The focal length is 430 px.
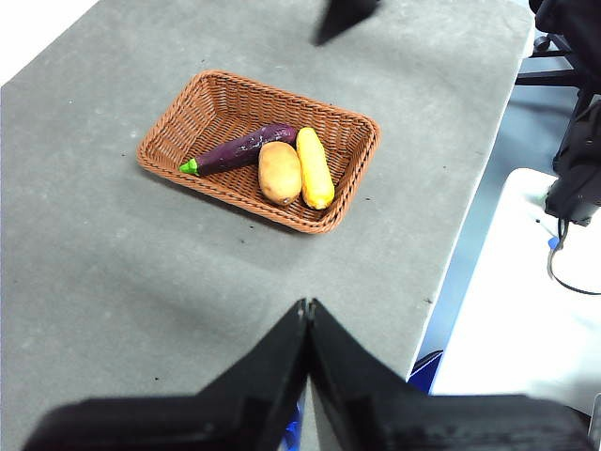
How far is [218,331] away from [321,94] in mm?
410

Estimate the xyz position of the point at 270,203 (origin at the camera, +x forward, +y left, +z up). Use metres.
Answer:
(0.576, 0.050, 0.031)

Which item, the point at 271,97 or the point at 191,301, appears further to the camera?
the point at 271,97

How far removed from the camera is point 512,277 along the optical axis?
52.8 centimetres

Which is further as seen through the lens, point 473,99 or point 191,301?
point 473,99

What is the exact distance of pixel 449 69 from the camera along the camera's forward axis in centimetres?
71.5

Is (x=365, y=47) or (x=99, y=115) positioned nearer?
(x=99, y=115)

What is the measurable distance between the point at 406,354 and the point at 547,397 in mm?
151

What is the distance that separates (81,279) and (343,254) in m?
0.338

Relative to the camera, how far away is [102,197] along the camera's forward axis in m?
0.610

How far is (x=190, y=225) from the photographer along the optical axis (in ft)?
1.905

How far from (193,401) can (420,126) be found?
65.4cm

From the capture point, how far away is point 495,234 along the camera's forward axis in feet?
1.838

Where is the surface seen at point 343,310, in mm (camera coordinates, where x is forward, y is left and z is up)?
(516, -43, -102)

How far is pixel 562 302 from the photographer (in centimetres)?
50.8

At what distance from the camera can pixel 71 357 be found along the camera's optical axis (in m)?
0.501

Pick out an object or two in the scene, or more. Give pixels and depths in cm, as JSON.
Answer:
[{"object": "yellow vegetable", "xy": [315, 166], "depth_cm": 55.9}]

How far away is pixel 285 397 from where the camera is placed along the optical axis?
89mm
